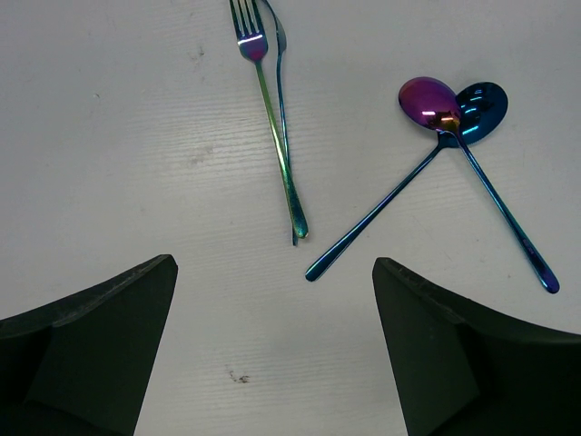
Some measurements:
If the image centre were the origin and the x-axis pointed left, would the purple spoon at pixel (427,99)'s x value be negative or positive? Answer: Negative.
Quick one: tapping the slim shiny blue metal fork at pixel (252,44) to move it farther from the purple spoon at pixel (427,99). right or left side, as seen in the image? Answer: Right.
